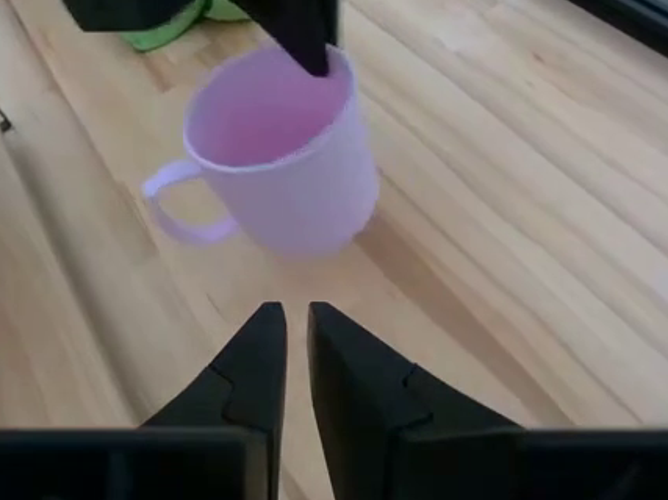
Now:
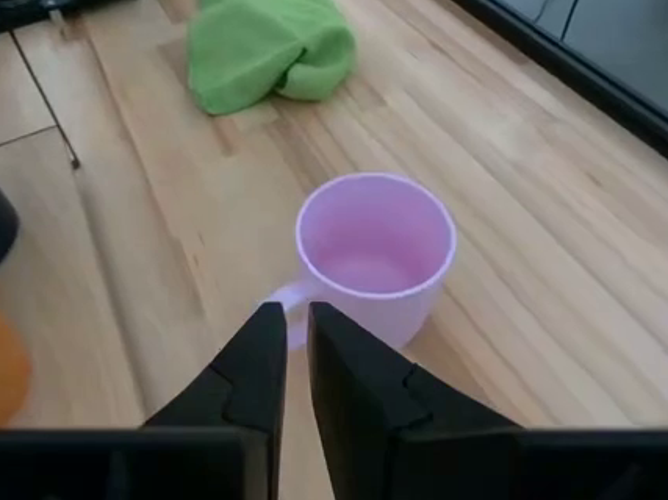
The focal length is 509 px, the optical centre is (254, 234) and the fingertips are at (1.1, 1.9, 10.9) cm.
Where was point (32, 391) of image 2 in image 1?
out of view
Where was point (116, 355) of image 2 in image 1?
[71, 312]
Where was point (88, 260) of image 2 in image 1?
[28, 220]
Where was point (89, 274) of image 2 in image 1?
[32, 234]
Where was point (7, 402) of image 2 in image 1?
out of view
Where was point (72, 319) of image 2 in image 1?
[21, 283]
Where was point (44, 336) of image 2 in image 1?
out of view
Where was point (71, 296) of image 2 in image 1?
[18, 261]
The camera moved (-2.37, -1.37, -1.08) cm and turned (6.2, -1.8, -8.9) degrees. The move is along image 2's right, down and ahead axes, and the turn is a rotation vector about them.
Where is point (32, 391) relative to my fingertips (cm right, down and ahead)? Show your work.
Match in image 1: out of view, so can't triangulate
Estimated depth ≈ 29.1 cm
Right of the camera = (x - centre x) * depth / focal length = (32 - 254) * 29.1 / 509 = -12.7 cm
Down from the camera = (y - centre y) * depth / focal length = (391 - 234) * 29.1 / 509 = 9.0 cm
From the fingertips = (right, down, depth) - fingertips = (-12.7, 9.0, 29.1) - (1.1, 1.9, 10.9) = (-13.8, 7.1, 18.2) cm
Between the fingers? no
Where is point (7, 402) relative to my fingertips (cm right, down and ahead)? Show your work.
Match in image 1: out of view, so can't triangulate
Estimated depth ≈ 26.9 cm
Right of the camera ≈ -13.2 cm
Down from the camera ≈ 9.0 cm
From the fingertips = (right, down, depth) - fingertips = (-13.2, 9.0, 26.9) - (1.1, 1.9, 10.9) = (-14.3, 7.1, 16.0) cm
Between the fingers? no
